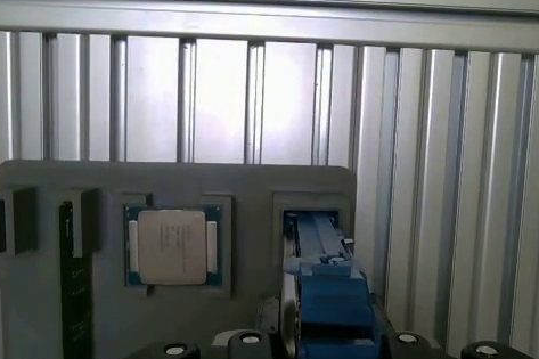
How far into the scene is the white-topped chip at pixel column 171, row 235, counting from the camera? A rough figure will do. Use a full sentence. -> From the lens, the white-topped chip at pixel column 171, row 235 is about 25 centimetres away.
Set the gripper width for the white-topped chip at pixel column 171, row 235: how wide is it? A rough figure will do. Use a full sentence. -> Width-wise, the white-topped chip at pixel column 171, row 235 comes in at 4 centimetres.
